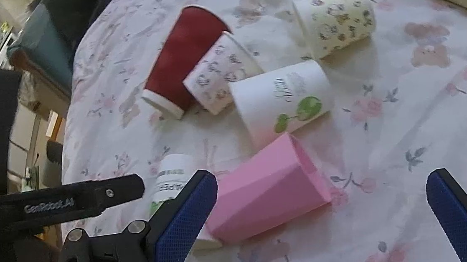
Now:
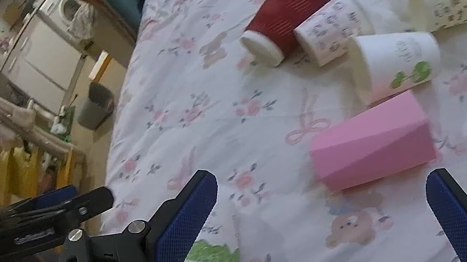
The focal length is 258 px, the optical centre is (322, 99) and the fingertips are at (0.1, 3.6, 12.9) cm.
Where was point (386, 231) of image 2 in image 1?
out of view
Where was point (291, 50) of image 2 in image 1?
[190, 100]
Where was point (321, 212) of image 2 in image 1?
out of view
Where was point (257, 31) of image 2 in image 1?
[150, 89]
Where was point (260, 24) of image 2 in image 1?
[154, 81]
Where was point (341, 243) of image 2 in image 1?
out of view
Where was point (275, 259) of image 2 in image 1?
out of view
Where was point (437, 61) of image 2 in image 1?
[327, 92]
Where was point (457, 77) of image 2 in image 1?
[359, 101]
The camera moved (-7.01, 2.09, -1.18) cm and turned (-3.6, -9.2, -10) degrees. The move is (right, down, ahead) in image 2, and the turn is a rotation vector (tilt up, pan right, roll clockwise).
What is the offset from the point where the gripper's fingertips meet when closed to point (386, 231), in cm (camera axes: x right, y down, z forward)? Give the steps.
Same point in image 1: out of view, so can't triangulate
Estimated depth ≈ 19.2 cm
Right of the camera ≈ 5.5 cm
Down from the camera ≈ 11.2 cm
Offset = (right, down, depth) - fingertips = (5.5, 11.2, 19.2) - (0.1, 3.6, 12.9) = (5.4, 7.6, 6.3) cm
Between the fingers? no
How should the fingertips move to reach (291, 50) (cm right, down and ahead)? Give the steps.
Same point in image 1: (190, 100)
Lens distortion: too large to triangulate
Estimated depth ≈ 30.9 cm
Right of the camera = (x - centre x) × depth / focal length = (291 - 322) × 30.9 / 258 = -3.7 cm
Down from the camera = (y - centre y) × depth / focal length = (50 - 99) × 30.9 / 258 = -5.9 cm
Offset = (right, down, depth) - fingertips = (-3.7, -5.9, 30.9) - (0.1, 3.6, 12.9) = (-3.8, -9.5, 18.0) cm
Between the fingers? no
